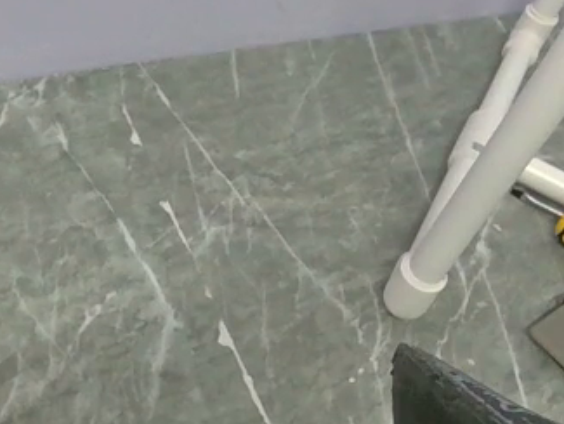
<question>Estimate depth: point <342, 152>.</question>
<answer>0.657 m.</answer>
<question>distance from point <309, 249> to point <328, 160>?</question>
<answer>0.100 m.</answer>
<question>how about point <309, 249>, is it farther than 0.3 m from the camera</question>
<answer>Yes.</answer>
